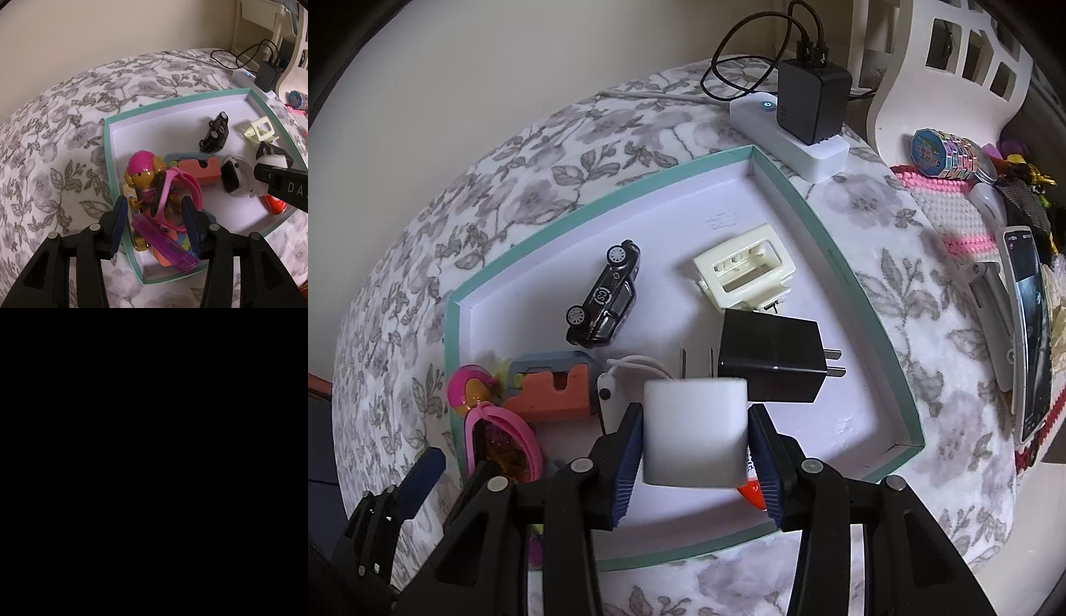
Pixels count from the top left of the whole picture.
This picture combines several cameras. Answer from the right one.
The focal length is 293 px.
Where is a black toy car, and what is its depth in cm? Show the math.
Location: (604, 296)
Opposite edges: (576, 345), (639, 250)
Span in pixels = sqrt((639 - 576)^2 + (345 - 250)^2) = 114 px
True span ≈ 6.8 cm
Depth = focal length * true span / span in pixels = 293 * 6.8 / 114 = 17.5 cm
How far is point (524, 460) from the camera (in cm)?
15.8
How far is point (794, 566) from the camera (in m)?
0.127
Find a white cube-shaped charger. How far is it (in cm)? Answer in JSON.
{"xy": [694, 431], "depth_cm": 10.1}
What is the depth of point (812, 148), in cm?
17.9
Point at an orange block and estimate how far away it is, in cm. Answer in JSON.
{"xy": [554, 390], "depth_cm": 15.9}
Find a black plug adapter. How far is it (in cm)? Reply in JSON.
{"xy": [769, 360], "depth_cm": 13.2}
